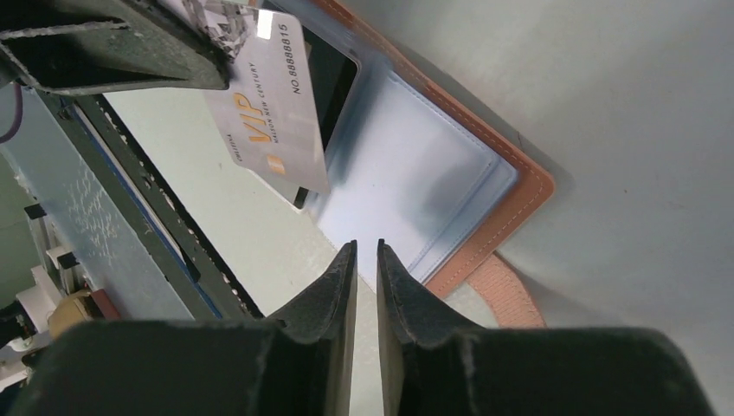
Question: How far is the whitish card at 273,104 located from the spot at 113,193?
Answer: Approx. 37.2 centimetres.

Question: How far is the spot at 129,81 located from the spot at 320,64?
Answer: Approx. 7.3 centimetres.

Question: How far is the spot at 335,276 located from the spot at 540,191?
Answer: Approx. 7.5 centimetres.

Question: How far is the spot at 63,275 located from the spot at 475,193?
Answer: Approx. 87.5 centimetres.

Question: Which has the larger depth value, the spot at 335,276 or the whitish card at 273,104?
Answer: The whitish card at 273,104.

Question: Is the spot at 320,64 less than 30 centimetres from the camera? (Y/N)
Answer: Y.

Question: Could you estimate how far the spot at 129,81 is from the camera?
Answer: Approx. 14.0 centimetres.

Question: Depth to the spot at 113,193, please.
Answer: Approx. 41.0 centimetres.

